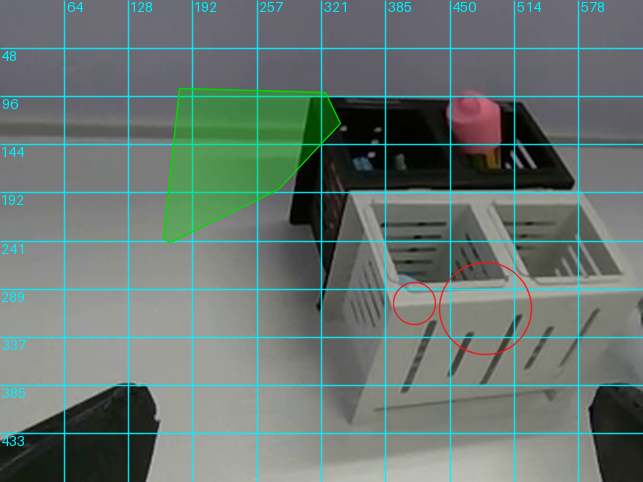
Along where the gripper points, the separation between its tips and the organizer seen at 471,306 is 21.5cm.
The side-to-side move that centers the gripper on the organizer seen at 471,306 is 5.1cm to the right.
